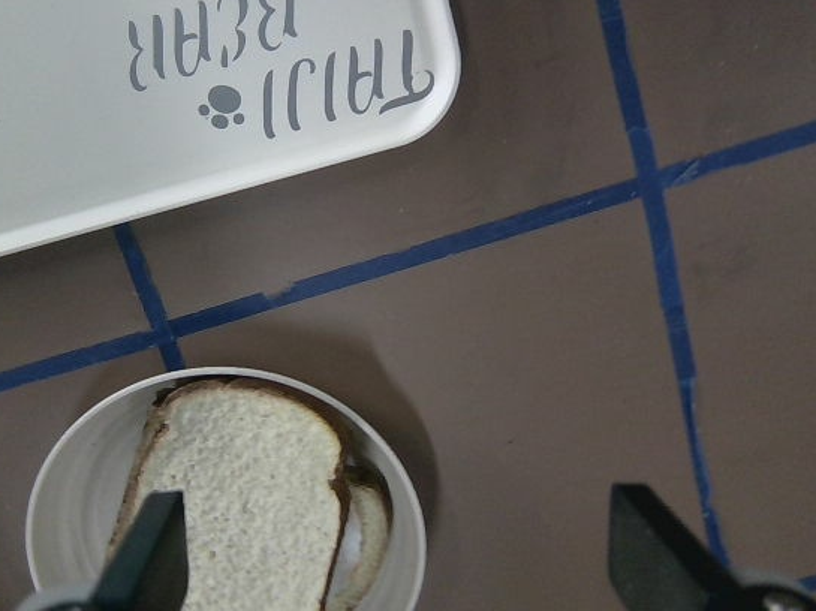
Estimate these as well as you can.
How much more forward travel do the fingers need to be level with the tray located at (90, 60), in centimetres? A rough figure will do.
17 cm
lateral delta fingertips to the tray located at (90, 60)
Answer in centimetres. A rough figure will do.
Left: 13 cm
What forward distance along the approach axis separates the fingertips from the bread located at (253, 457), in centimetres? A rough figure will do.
16 cm
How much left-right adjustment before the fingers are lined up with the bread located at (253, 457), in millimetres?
Left: 53 mm
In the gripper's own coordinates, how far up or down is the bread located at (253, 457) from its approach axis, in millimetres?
Down: 56 mm
